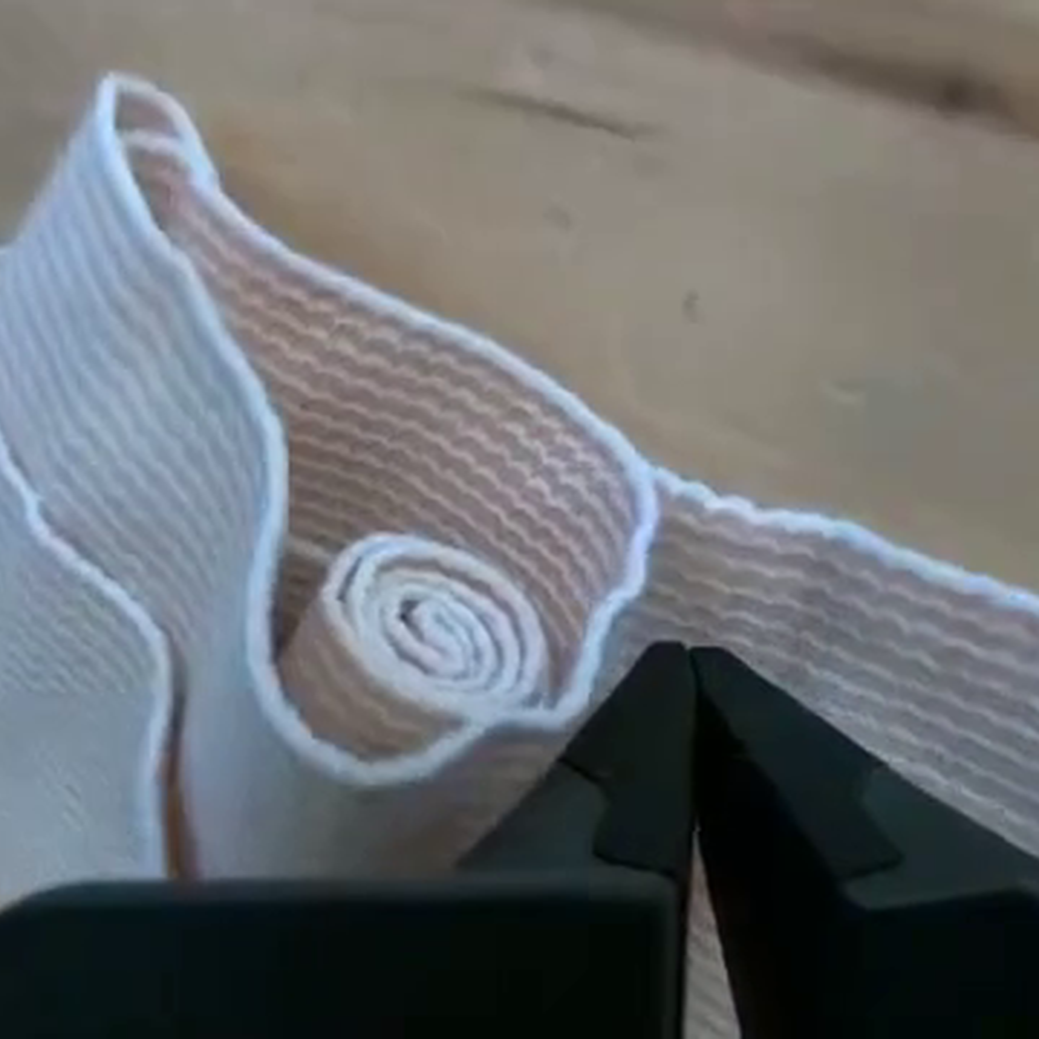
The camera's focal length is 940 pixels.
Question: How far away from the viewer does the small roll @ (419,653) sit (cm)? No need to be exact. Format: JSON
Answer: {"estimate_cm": 11}

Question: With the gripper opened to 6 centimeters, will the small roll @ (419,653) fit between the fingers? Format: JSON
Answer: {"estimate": true}

